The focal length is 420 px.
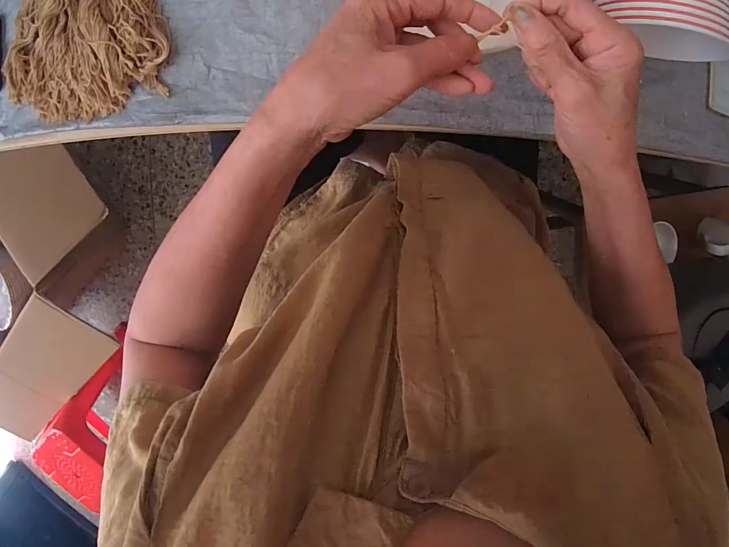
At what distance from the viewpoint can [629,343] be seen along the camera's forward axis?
0.308 meters

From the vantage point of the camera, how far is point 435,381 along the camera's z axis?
0.659ft

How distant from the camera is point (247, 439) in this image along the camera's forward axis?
0.170 meters

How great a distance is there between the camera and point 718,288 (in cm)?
53.4

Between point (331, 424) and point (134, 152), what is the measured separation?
1097 millimetres

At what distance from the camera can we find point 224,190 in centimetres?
23.2

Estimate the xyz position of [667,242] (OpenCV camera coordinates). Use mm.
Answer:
(537, -41, 592)

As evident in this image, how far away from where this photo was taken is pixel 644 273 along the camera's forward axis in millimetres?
279

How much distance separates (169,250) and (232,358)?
105 millimetres

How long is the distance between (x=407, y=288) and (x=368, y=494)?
0.124 meters

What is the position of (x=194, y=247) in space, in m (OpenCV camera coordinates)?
(-0.108, -0.015, 0.250)

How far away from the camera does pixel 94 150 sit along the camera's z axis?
977 mm

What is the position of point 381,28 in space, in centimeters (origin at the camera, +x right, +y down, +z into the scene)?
(0.9, -13.3, 19.9)

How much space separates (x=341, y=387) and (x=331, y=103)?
5.72 inches

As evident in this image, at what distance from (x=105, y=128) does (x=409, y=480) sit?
1.439 feet

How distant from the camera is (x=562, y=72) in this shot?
0.197 meters

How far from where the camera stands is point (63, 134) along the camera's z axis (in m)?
0.370
